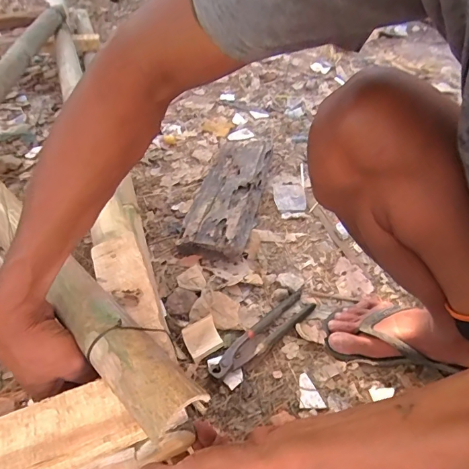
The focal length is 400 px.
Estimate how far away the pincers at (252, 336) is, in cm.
65.1
